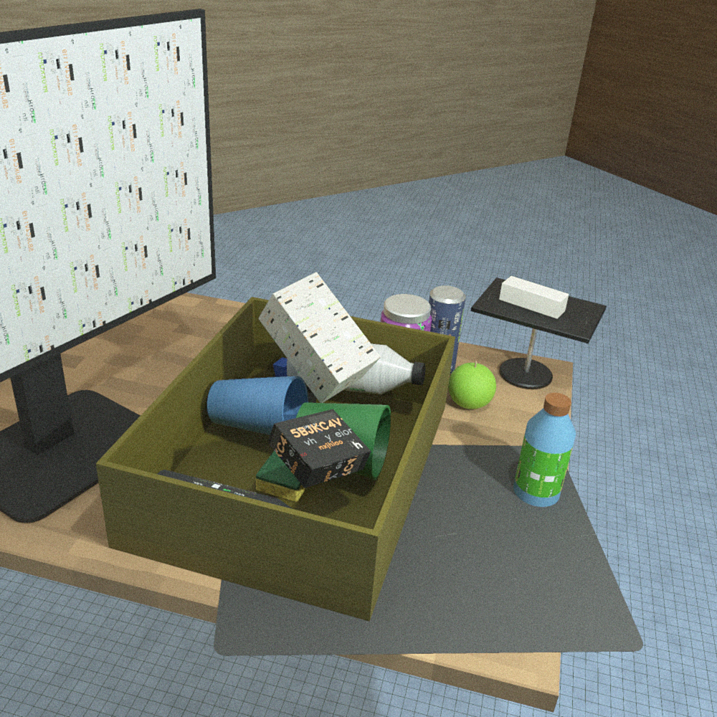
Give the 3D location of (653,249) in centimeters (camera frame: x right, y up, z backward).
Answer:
(129.9, 47.8, -340.2)

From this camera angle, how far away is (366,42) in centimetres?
345.5

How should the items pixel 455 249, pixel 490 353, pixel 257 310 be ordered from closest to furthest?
pixel 257 310
pixel 490 353
pixel 455 249

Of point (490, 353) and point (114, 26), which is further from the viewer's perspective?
point (490, 353)

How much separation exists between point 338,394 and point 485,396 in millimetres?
212

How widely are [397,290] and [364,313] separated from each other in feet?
0.759

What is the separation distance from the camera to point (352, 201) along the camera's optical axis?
3681 millimetres

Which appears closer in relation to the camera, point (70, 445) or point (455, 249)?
point (70, 445)

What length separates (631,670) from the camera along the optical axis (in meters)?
1.547

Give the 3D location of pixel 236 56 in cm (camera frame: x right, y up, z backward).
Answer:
(-49.6, 123.3, -315.4)

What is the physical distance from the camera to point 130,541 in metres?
0.837

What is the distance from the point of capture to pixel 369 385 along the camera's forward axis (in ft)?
3.371

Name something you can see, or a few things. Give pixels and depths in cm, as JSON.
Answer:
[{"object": "box", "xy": [318, 447], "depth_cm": 83.5}]

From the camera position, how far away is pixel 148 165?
93.9cm

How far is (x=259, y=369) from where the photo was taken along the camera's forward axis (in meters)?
1.170

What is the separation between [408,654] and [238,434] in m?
0.393

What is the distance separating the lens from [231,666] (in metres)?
1.500

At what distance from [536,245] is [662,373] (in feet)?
3.368
